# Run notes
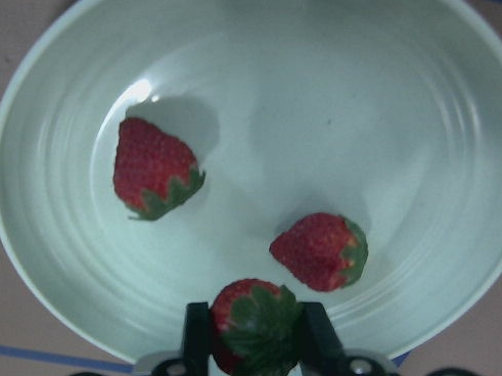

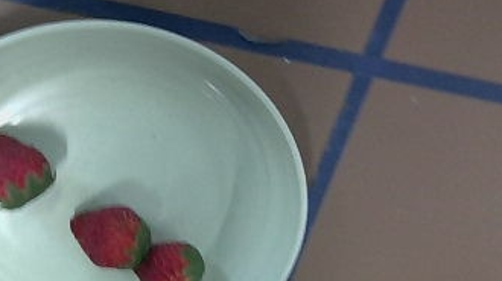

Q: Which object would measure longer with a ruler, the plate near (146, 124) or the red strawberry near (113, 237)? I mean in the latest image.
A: the plate
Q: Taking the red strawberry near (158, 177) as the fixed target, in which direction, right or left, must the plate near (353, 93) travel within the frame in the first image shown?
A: left
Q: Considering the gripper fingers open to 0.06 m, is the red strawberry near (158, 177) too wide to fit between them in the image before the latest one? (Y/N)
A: N
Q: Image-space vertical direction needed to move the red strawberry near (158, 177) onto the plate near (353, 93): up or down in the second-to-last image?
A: up
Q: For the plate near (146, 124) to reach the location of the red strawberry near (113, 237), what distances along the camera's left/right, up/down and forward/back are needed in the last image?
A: left: 0.02 m, down: 0.05 m, forward: 0.00 m
